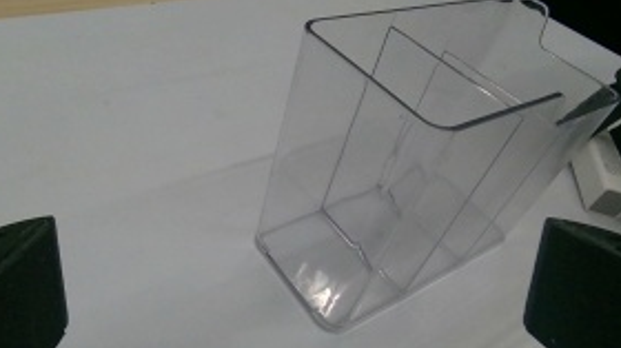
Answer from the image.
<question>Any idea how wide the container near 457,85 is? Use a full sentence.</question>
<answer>To fit around the container near 457,85, the fingers should spread 159 mm.</answer>
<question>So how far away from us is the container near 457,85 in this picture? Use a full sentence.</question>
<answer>In camera coordinates, the container near 457,85 has a depth of 196 mm.</answer>
